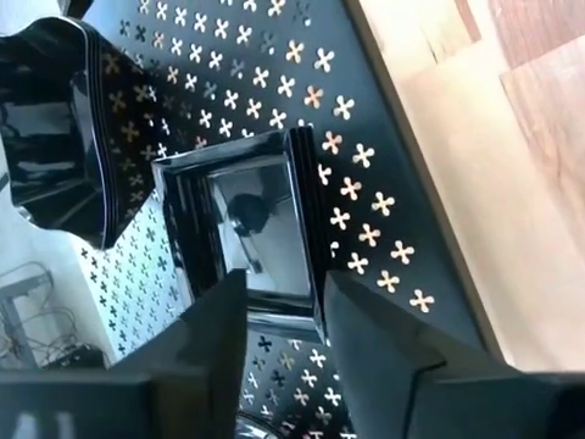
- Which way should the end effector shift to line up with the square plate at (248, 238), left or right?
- left
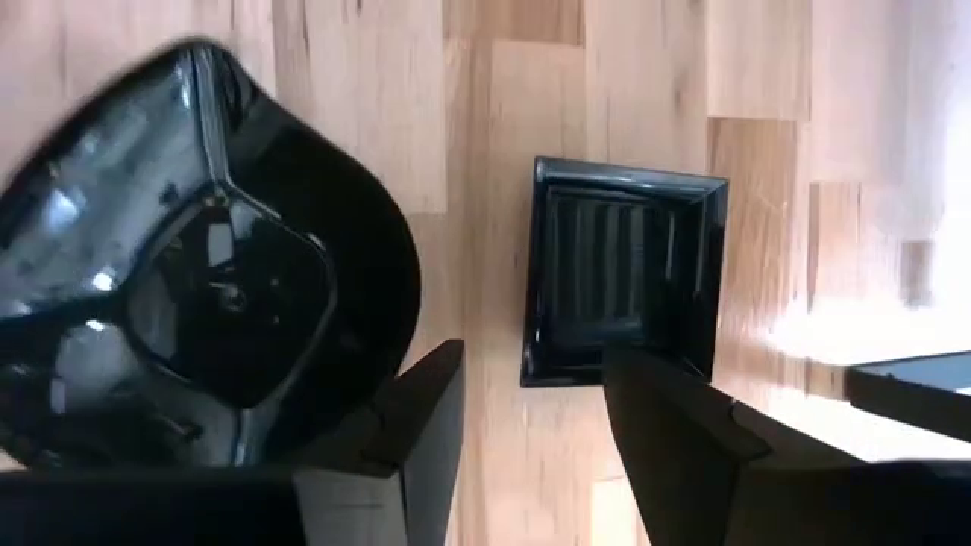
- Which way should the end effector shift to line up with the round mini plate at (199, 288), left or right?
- left
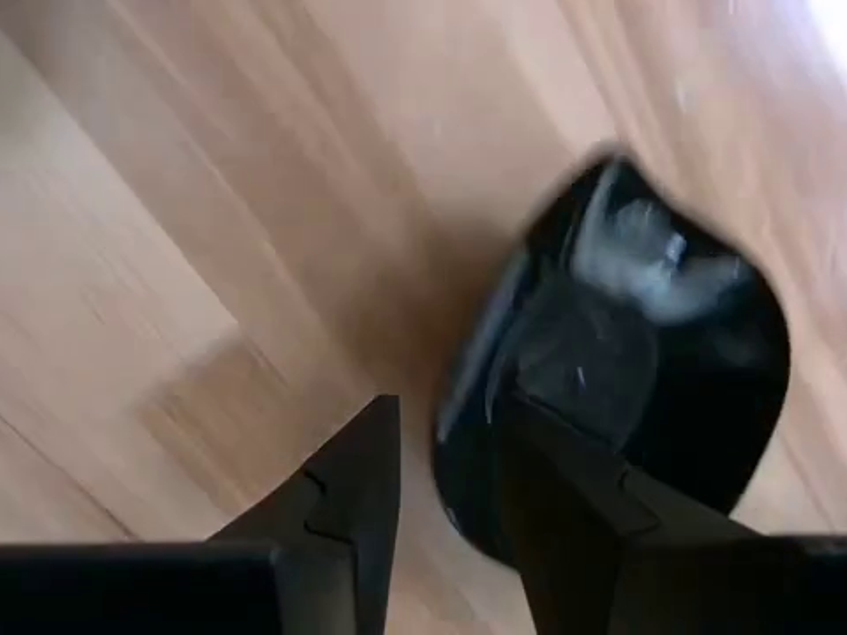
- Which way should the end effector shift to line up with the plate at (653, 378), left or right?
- right
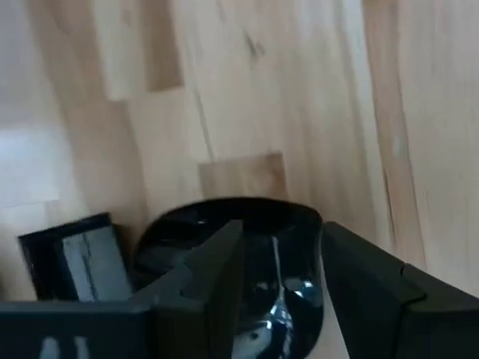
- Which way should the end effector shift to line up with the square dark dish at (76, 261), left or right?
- left
